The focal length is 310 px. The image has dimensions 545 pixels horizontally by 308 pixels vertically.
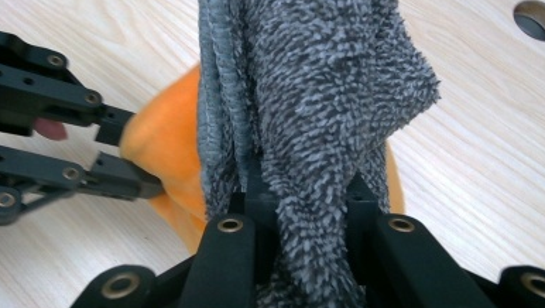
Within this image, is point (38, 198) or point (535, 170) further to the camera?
point (535, 170)

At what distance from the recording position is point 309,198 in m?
0.076

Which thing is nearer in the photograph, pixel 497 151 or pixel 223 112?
pixel 223 112

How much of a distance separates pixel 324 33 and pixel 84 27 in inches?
9.86

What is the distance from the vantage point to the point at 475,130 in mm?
243

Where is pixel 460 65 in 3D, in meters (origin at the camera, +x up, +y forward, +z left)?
(0.076, 0.265, -0.162)

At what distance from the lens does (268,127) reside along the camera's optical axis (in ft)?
0.276

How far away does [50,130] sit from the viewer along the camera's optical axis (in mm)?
148

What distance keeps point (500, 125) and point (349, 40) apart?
23.5cm

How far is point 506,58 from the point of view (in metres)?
0.271

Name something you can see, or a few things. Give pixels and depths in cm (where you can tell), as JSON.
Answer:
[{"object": "grey fuzzy cloth", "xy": [311, 99], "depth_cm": 7.7}, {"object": "plush", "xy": [158, 141]}]

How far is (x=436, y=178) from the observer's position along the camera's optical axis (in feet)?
0.744

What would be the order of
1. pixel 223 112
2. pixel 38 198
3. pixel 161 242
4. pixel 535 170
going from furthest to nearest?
1. pixel 535 170
2. pixel 161 242
3. pixel 38 198
4. pixel 223 112

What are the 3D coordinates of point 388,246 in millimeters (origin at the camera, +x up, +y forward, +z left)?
(-20, 66, -25)

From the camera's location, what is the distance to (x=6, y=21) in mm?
245

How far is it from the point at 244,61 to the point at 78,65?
0.210 meters

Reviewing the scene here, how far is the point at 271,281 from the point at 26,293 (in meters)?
0.187

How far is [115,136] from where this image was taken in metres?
0.151
